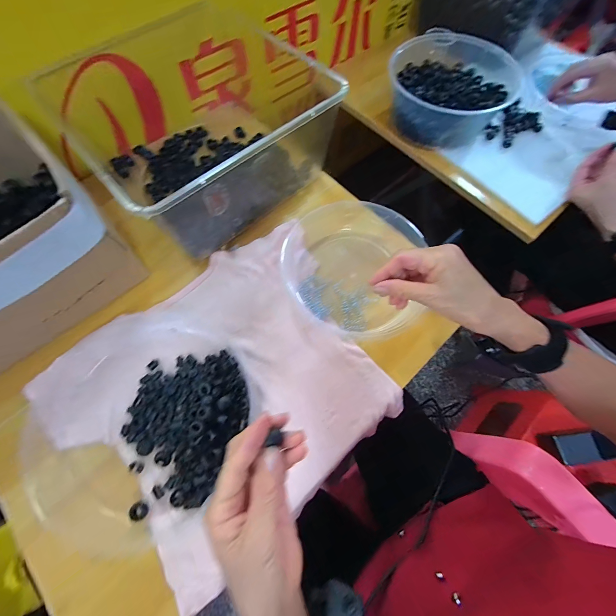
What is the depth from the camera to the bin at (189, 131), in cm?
42.1
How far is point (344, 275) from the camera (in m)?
0.370
